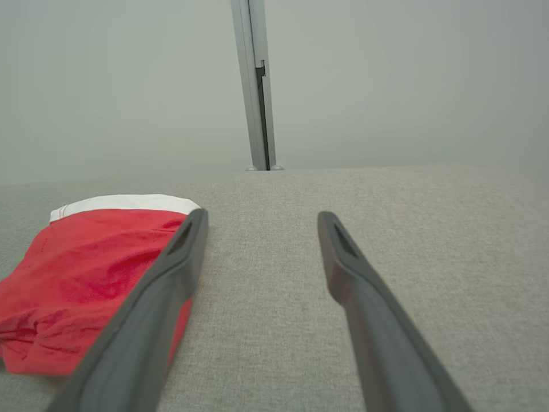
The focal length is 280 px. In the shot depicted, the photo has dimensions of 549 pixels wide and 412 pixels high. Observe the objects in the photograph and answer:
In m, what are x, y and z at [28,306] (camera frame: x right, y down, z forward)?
(-0.161, 0.066, 0.173)

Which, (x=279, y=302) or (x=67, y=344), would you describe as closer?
(x=67, y=344)

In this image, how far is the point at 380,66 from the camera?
58.2 centimetres

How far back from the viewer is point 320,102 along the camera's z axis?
2.082 ft

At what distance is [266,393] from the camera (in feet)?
0.543

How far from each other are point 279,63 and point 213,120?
20.5 cm

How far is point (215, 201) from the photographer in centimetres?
35.4

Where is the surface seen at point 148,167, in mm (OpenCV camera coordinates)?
(-353, -109, 770)

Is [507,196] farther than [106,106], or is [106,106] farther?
[106,106]

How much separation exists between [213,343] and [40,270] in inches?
5.34

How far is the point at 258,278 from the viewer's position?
23.7 cm

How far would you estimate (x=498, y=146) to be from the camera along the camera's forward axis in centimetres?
63.9

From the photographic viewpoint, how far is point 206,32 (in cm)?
58.1

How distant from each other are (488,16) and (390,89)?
0.683 feet

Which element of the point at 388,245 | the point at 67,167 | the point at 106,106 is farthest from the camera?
the point at 67,167

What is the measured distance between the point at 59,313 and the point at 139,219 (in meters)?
0.099

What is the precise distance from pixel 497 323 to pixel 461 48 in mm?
574

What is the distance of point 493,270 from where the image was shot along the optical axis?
23.1 cm

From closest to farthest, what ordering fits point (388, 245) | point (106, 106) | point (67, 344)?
1. point (67, 344)
2. point (388, 245)
3. point (106, 106)

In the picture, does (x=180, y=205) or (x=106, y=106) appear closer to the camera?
(x=180, y=205)

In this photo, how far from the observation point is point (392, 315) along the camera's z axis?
6.8 centimetres

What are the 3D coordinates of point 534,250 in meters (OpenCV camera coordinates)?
(0.232, 0.040, 0.248)

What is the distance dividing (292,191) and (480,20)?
20.62 inches
